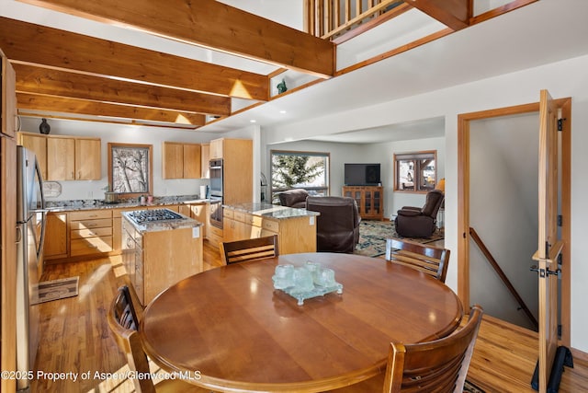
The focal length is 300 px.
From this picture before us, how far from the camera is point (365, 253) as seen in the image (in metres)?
5.39

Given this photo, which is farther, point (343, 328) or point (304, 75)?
point (304, 75)

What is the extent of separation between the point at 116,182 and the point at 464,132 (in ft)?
19.7

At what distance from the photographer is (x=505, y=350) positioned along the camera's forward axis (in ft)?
8.02

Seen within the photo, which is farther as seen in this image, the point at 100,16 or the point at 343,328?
the point at 100,16

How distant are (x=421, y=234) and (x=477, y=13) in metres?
5.67

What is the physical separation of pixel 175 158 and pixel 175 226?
3.50m

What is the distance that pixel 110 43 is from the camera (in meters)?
2.72

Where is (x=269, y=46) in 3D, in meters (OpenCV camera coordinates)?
(-0.19, -1.19, 2.38)

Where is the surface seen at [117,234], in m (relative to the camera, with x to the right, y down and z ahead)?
(-3.14, 0.67, 5.31)

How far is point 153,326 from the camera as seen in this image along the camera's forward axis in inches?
48.0

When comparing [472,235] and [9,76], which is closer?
[9,76]

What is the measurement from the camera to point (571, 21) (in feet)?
5.78

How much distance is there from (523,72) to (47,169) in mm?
6593

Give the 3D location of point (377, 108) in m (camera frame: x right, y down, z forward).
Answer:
(1.08, -1.14, 3.87)

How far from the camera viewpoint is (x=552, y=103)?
7.02ft

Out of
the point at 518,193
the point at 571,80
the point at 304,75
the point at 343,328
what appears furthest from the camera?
the point at 518,193

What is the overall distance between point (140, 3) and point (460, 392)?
259cm

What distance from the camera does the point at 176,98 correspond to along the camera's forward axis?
4.22 m

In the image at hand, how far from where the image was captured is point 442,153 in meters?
8.02

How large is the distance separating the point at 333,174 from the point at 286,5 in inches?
290

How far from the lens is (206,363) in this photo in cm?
97

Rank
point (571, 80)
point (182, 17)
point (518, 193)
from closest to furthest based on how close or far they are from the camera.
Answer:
point (182, 17) < point (571, 80) < point (518, 193)
